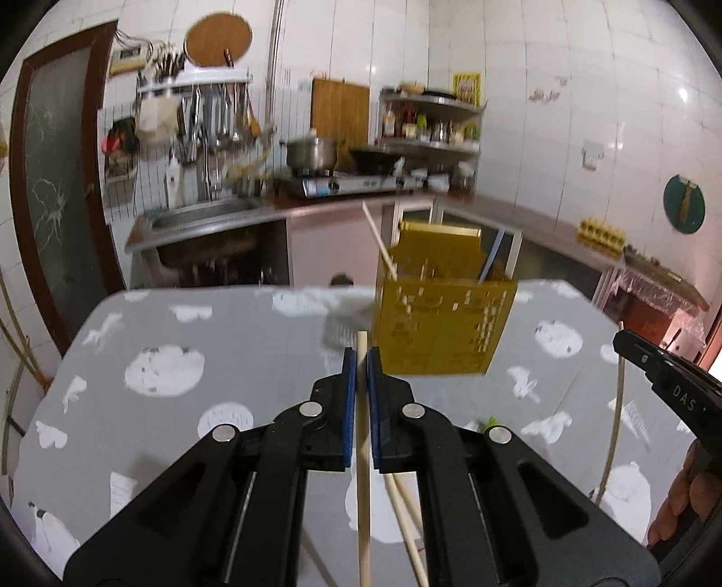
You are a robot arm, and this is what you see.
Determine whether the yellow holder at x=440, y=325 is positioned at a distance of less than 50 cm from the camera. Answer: yep
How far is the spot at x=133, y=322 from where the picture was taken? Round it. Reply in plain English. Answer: The distance from the camera to the spot at x=133, y=322 is 34 cm.
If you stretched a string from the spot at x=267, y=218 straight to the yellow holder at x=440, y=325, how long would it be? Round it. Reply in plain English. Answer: The estimated distance from the yellow holder at x=440, y=325 to the spot at x=267, y=218 is 83 cm.
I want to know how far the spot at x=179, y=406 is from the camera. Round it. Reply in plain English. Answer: Along the camera's viewing axis, the spot at x=179, y=406 is 24 cm out.
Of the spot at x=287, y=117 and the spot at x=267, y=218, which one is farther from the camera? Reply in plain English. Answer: Of the spot at x=267, y=218 and the spot at x=287, y=117, the more distant from the viewpoint is the spot at x=287, y=117.
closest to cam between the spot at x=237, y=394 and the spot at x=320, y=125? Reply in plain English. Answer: Between the spot at x=237, y=394 and the spot at x=320, y=125, the one more in the foreground is the spot at x=237, y=394.
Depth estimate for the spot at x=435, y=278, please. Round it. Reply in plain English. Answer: In this image, the depth of the spot at x=435, y=278 is roughly 35 cm.
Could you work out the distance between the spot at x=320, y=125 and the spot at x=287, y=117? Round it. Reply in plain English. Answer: In the real scene, the spot at x=320, y=125 and the spot at x=287, y=117 are separated by 21 cm, point to point.
